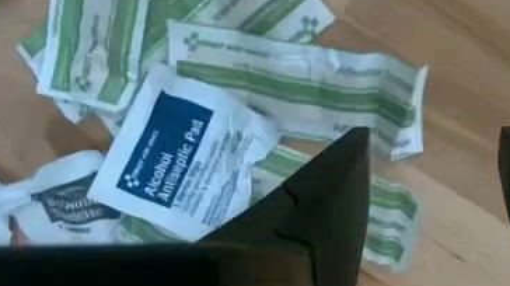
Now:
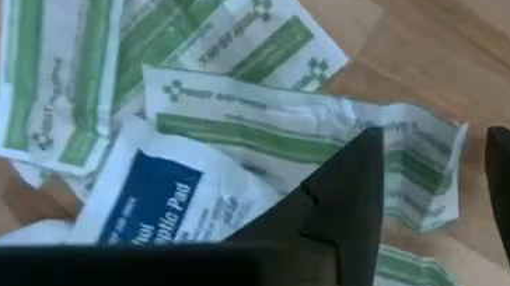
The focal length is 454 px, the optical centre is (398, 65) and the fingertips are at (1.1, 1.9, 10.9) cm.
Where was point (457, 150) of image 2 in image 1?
[419, 89]
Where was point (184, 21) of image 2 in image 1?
out of view
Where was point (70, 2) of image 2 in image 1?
out of view
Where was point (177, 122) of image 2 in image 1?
[194, 68]
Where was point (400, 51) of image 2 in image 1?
[375, 11]
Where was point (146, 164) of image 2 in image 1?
[168, 103]
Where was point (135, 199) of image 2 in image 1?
[157, 132]
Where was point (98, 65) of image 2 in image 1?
[130, 20]
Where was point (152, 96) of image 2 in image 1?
[174, 46]
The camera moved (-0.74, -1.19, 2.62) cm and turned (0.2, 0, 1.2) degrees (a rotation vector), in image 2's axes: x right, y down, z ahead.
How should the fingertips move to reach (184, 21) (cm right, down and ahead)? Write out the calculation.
Same point in image 1: out of view, so can't triangulate
Depth ≈ 11.2 cm
Right of the camera = (x - centre x) · depth / focal length = (184 - 398) · 11.2 / 454 = -5.3 cm
Down from the camera = (y - centre y) · depth / focal length = (21 - 65) · 11.2 / 454 = -1.1 cm
From the fingertips = (right, down, depth) - fingertips = (-5.3, -1.1, 11.2) - (1.1, 1.9, 10.9) = (-6.4, -3.0, 0.3) cm
Between the fingers? no
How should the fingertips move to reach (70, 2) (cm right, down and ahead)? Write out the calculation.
Same point in image 1: out of view, so can't triangulate
Depth ≈ 11.5 cm
Right of the camera = (x - centre x) · depth / focal length = (70 - 398) · 11.5 / 454 = -8.3 cm
Down from the camera = (y - centre y) · depth / focal length = (2 - 65) · 11.5 / 454 = -1.6 cm
From the fingertips = (right, down, depth) - fingertips = (-8.3, -1.6, 11.5) - (1.1, 1.9, 10.9) = (-9.4, -3.5, 0.6) cm
Between the fingers? no
